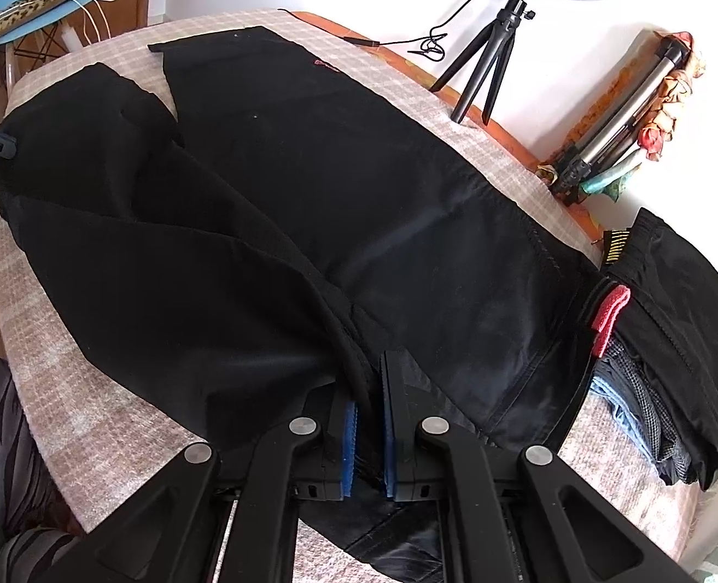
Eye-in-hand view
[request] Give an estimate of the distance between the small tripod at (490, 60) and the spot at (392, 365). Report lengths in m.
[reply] around 0.430 meters
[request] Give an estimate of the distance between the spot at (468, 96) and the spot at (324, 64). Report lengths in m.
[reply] around 0.200 meters
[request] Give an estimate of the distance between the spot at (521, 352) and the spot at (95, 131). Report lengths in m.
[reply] around 0.395 meters
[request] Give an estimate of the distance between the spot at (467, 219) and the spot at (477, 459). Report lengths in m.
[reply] around 0.261 meters
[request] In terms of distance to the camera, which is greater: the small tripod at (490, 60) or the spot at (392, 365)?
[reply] the small tripod at (490, 60)
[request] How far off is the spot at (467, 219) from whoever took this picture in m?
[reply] around 0.290 meters
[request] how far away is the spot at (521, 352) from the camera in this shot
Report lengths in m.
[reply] around 0.234 meters
